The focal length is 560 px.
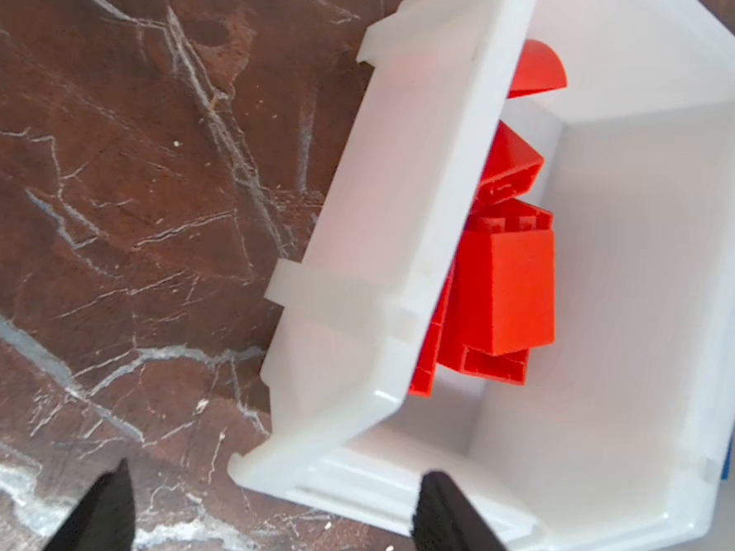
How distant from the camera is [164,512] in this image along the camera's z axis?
19.0 cm

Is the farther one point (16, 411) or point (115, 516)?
point (16, 411)

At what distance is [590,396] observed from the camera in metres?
0.221

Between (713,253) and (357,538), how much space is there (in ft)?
0.513

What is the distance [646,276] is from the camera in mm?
218

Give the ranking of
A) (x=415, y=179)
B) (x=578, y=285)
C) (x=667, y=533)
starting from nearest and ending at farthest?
(x=415, y=179)
(x=667, y=533)
(x=578, y=285)

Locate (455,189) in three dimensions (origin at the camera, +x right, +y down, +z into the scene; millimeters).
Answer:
(20, -20, 141)

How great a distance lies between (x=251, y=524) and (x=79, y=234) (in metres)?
0.113

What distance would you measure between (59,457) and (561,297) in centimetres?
19.2

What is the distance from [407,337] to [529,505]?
0.117m

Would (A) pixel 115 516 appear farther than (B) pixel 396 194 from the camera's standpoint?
No

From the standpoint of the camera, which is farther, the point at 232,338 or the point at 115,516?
the point at 232,338

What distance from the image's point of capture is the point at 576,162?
0.844ft

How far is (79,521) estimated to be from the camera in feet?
0.262

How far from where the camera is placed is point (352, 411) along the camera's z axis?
13.8 centimetres

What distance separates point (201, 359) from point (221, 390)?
0.042 ft

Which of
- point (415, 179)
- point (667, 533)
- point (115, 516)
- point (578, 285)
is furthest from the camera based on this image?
point (578, 285)

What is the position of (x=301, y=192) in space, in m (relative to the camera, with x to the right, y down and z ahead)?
(-0.025, -0.029, 0.204)

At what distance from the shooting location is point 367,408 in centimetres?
13.6

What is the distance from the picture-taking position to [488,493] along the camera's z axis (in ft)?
0.700

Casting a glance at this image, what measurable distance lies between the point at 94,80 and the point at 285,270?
0.086m

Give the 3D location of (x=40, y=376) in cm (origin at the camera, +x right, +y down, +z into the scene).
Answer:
(-10.1, 2.9, 16.3)

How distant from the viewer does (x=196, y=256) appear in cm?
18.5
